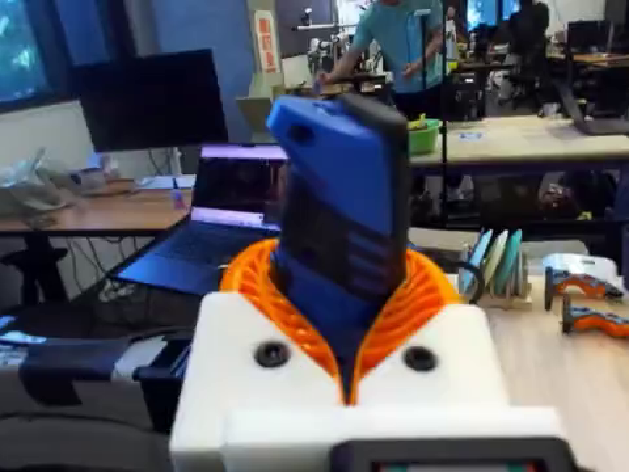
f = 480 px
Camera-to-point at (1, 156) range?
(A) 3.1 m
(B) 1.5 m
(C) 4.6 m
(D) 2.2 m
(D) 2.2 m
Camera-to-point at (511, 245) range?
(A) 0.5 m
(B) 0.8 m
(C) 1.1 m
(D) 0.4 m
(B) 0.8 m
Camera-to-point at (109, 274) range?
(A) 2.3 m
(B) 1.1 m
(B) 1.1 m
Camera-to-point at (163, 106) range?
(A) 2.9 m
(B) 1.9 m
(B) 1.9 m
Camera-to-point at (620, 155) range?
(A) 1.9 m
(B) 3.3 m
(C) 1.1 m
(A) 1.9 m
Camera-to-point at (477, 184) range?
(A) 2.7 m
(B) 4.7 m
(A) 2.7 m
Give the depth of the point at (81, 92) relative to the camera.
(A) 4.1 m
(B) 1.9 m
(B) 1.9 m
